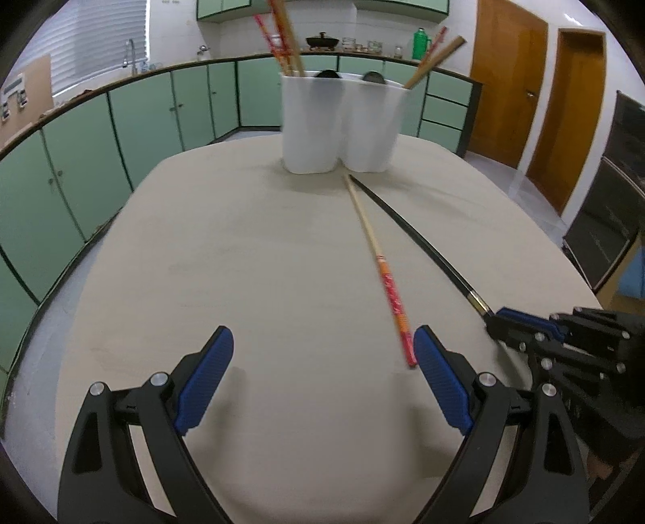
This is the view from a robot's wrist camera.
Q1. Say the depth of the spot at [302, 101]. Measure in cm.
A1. 21.1

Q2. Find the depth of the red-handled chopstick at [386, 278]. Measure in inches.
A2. 6.9

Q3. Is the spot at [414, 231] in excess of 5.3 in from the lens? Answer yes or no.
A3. Yes.

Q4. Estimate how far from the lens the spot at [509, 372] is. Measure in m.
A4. 0.122

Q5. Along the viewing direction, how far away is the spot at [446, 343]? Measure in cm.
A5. 14.0

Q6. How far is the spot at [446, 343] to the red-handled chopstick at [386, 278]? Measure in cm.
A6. 6.3

